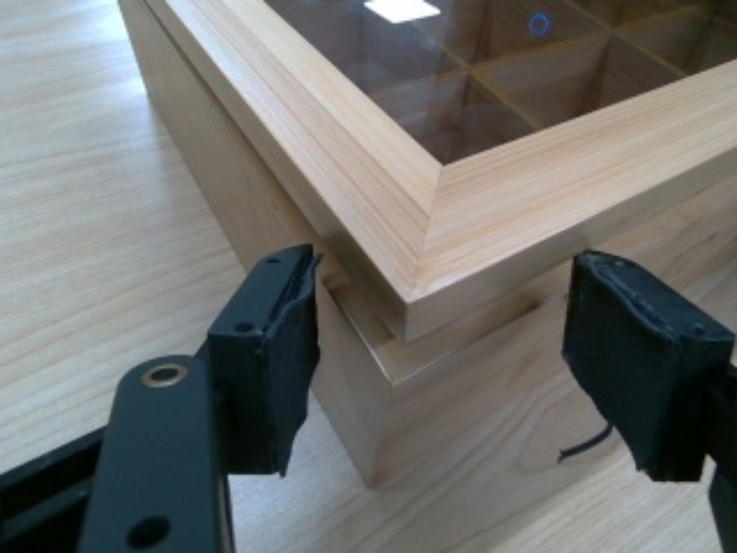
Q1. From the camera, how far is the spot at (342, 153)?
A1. 9.7cm

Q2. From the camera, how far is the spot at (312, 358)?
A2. 9.3cm

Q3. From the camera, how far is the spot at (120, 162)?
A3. 23.3cm

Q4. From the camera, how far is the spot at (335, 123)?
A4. 10.3cm

